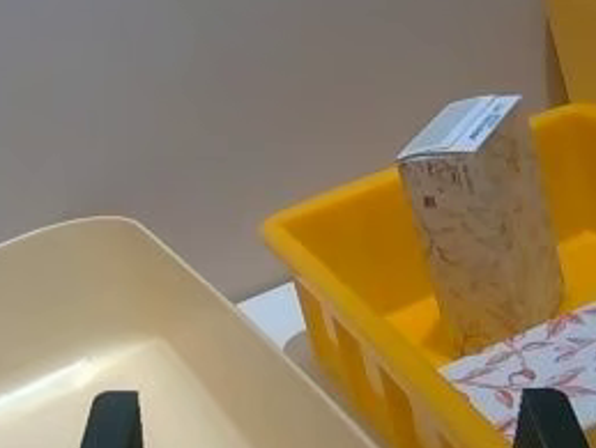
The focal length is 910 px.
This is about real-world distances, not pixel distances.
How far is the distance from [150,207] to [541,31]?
0.826 ft

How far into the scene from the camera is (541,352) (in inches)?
12.59

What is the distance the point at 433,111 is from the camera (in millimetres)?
526

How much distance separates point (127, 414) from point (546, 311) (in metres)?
0.265

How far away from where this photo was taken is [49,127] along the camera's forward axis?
0.450m

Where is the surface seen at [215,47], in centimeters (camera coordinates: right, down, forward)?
(-4.2, -9.1, 46.8)

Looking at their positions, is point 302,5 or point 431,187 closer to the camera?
point 431,187

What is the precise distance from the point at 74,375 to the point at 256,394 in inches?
6.49

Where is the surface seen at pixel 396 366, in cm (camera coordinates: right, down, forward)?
(3.2, 4.6, 29.2)

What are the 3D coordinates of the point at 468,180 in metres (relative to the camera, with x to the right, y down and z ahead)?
(0.066, -0.017, 0.352)

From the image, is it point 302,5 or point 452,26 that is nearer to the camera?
point 302,5

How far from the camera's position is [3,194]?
1.479 ft

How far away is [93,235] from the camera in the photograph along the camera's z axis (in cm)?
45.9

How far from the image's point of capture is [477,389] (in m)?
0.319

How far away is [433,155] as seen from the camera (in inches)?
13.94

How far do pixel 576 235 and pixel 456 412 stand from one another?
0.238m

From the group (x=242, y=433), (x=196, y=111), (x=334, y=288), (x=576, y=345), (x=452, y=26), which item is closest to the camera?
(x=576, y=345)

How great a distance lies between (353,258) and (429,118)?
5.16 inches

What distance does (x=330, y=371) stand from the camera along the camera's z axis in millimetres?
416

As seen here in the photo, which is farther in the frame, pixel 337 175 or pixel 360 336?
pixel 337 175

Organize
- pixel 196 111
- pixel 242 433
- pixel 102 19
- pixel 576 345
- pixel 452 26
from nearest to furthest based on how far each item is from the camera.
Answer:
pixel 576 345
pixel 242 433
pixel 102 19
pixel 196 111
pixel 452 26

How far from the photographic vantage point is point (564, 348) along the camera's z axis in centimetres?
31.9

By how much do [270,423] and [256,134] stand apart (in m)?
0.202
